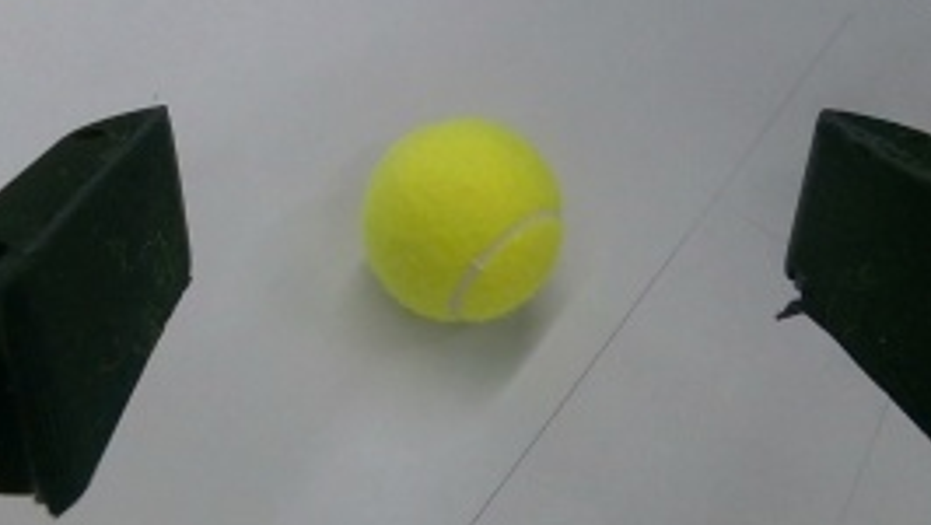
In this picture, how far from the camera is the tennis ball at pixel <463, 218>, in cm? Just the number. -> 22
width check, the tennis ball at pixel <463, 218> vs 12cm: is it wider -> No
